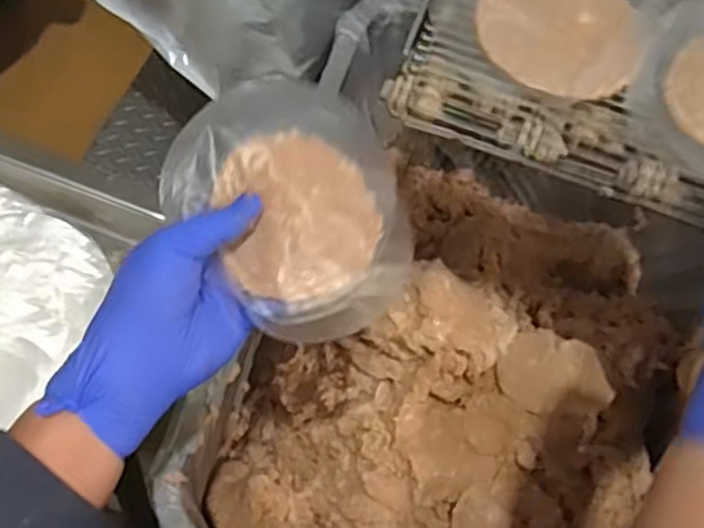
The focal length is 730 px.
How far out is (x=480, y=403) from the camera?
0.585m

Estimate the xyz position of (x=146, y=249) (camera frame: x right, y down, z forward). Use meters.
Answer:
(-0.101, -0.007, 0.344)

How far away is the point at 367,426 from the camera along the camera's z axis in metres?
0.561

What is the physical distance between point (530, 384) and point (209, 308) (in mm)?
299

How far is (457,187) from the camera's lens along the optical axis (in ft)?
2.543

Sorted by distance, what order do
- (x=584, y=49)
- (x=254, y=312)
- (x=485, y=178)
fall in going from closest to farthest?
(x=254, y=312) → (x=584, y=49) → (x=485, y=178)

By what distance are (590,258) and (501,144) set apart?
0.355 metres

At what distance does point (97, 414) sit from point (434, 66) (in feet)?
0.840

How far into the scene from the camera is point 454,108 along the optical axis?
418 millimetres

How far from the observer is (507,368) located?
58.3 centimetres

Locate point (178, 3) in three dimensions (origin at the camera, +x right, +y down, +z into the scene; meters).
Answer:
(-0.240, -0.348, 0.990)

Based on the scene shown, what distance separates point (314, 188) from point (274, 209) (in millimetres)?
23

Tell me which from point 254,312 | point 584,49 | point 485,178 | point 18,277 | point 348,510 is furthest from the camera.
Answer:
point 485,178

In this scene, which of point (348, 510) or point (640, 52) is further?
point (348, 510)

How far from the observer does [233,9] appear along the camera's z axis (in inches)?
35.91

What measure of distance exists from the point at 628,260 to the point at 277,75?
516mm

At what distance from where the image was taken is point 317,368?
1.989 ft

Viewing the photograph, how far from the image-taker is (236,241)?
0.378 meters

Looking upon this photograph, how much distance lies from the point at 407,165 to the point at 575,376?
32.4 cm

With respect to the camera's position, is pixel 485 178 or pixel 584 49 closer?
pixel 584 49

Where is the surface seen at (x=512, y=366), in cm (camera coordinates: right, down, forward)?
(11.8, 8.1, 58.2)

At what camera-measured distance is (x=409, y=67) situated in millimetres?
416
